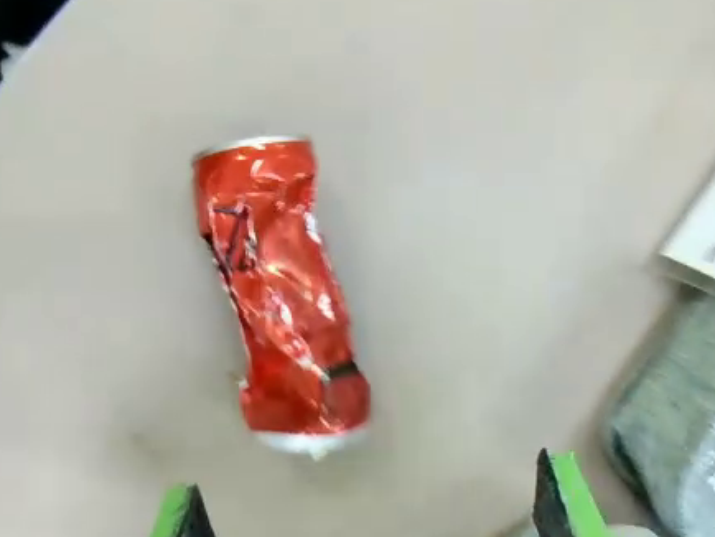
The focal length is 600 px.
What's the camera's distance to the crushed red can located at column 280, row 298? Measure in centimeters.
23.0 centimeters from the camera.
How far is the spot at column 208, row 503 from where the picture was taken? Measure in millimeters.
I'd say 269 millimeters.
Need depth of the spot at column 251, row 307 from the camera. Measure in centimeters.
Around 23.0 centimeters.
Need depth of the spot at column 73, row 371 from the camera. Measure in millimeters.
Close to 263 millimeters.
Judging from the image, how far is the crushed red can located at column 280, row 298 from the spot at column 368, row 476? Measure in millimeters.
Around 105 millimeters.
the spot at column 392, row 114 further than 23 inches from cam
no
